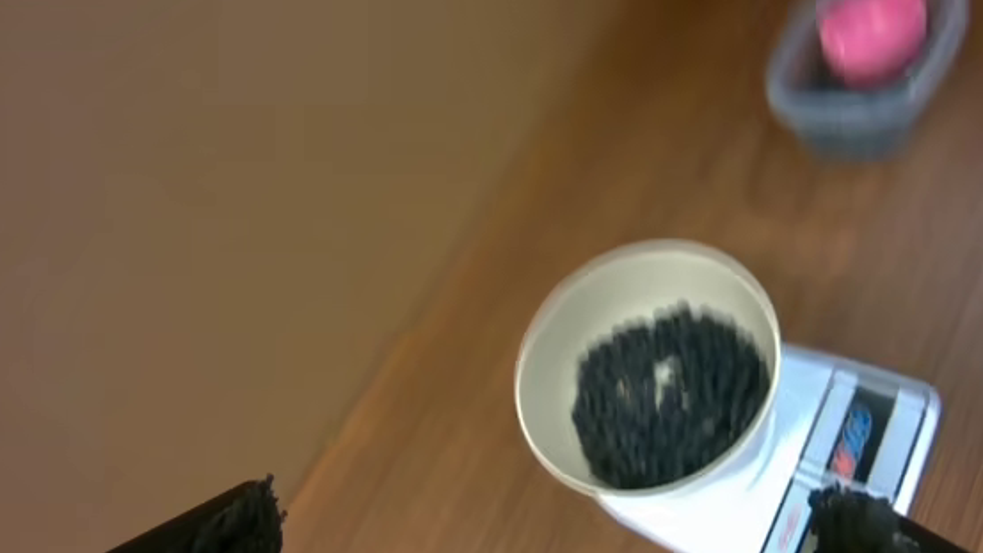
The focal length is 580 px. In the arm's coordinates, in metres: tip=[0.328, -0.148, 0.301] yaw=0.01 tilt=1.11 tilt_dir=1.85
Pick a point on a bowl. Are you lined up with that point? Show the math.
Bowl: pixel (656, 274)
Going straight down, the gripper lands: below the image
Offset right in the image ≈ -0.043 m
Offset up in the image ≈ 0.212 m
Image right, in the arm's axes = (cos(yaw), sin(yaw)) = (cos(0.01), sin(0.01)) = (1.000, 0.010)
Image up, in the arm's axes = (-sin(yaw), cos(yaw)) = (-0.010, 1.000)
Move = offset right × image right + offset up × image up = -0.043 × (1.000, 0.010) + 0.212 × (-0.010, 1.000) = (-0.045, 0.212) m
Target = tip + move = (0.328, -0.148) + (-0.045, 0.212) = (0.283, 0.064) m
Length of the move = √((-0.045)² + 0.212²) = 0.217 m
Lined up (within 0.02 m)? 0.217 ≥ 0.02, so no
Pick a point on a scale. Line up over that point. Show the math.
Scale: pixel (854, 411)
Going straight down, the gripper lands: below the image
Offset right in the image ≈ 0.052 m
Offset up in the image ≈ 0.121 m
Image right, in the arm's axes = (cos(yaw), sin(yaw)) = (cos(0.01), sin(0.01)) = (1.000, 0.010)
Image up, in the arm's axes = (-sin(yaw), cos(yaw)) = (-0.010, 1.000)
Move = offset right × image right + offset up × image up = 0.052 × (1.000, 0.010) + 0.121 × (-0.010, 1.000) = (0.051, 0.122) m
Target = tip + move = (0.328, -0.148) + (0.051, 0.122) = (0.379, -0.026) m
Length of the move = √(0.051² + 0.122²) = 0.132 m
Lined up already (within 0.02 m)? 0.132 ≥ 0.02, so no
